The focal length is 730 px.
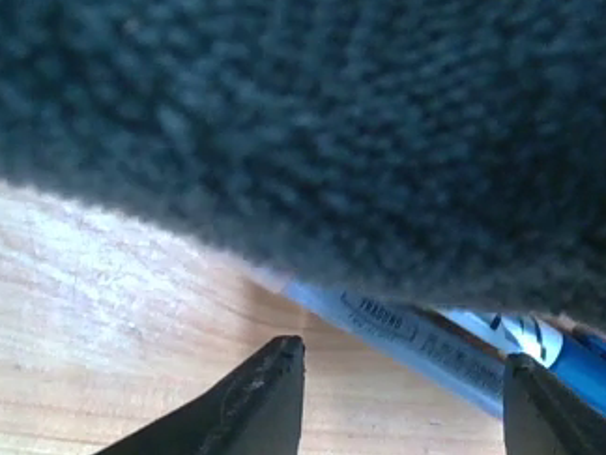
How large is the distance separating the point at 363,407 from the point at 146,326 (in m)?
0.050

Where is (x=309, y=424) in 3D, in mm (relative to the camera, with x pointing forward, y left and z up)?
(163, -2, -44)

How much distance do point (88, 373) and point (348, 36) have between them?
5.41 inches

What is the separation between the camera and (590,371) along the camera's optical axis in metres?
0.148

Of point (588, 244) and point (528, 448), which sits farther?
point (528, 448)

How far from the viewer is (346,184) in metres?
0.041

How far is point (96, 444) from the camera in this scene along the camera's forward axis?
0.542ft

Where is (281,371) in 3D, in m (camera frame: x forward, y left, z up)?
(0.127, 0.004, -0.025)

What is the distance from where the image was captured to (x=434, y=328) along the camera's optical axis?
0.147m

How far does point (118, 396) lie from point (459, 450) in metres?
0.077

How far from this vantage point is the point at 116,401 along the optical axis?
0.532 ft

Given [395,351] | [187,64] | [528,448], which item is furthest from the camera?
[395,351]

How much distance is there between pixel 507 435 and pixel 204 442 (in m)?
0.068

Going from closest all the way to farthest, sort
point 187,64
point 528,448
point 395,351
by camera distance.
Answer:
point 187,64
point 528,448
point 395,351

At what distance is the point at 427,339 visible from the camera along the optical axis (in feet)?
0.482

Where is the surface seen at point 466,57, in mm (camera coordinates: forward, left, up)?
(40, -9, 9)

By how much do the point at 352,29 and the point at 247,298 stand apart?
12.1 cm

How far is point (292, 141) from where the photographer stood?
0.040 meters

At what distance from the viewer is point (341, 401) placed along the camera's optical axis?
0.161 metres

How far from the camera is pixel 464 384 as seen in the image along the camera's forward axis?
15.0cm

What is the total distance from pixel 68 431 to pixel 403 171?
143mm

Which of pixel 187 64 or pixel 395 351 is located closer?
pixel 187 64

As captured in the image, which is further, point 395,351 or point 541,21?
point 395,351
